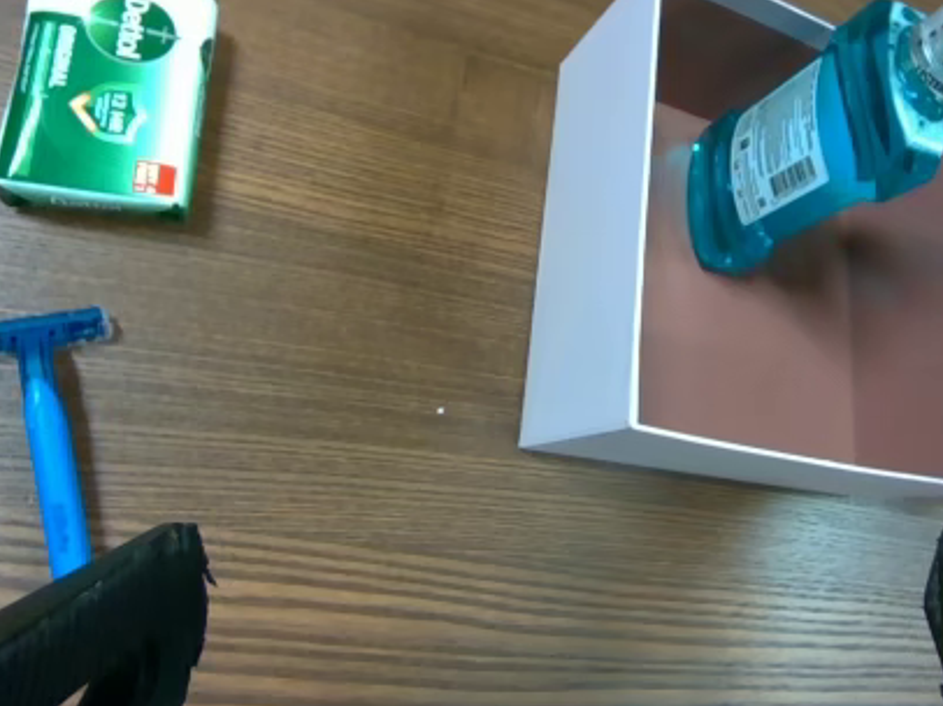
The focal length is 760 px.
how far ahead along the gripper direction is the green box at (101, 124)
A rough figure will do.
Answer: 18 cm
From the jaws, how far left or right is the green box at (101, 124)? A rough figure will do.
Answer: left by 16 cm
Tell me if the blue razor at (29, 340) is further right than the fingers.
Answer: no
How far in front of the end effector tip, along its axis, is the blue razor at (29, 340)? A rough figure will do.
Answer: 13 cm
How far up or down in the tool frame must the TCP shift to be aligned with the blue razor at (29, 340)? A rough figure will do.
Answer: down by 4 cm
